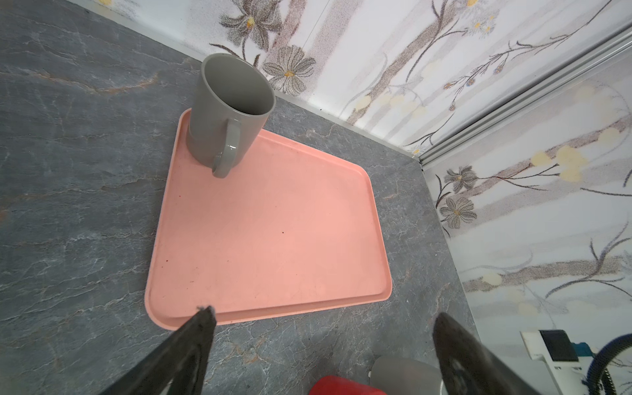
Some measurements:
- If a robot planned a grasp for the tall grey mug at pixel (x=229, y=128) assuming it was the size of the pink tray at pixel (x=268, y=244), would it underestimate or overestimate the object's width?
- Overestimate
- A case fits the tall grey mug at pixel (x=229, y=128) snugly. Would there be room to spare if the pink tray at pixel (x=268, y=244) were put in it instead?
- No
